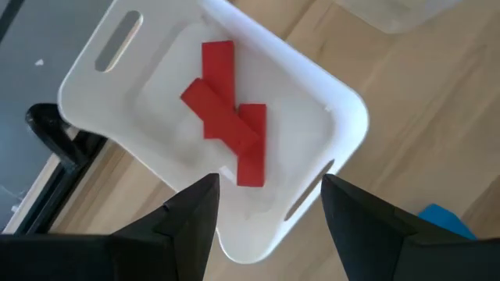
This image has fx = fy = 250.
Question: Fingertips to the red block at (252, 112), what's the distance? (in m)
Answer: Distance from the claw tips to the red block at (252, 112) is estimated at 0.131 m.

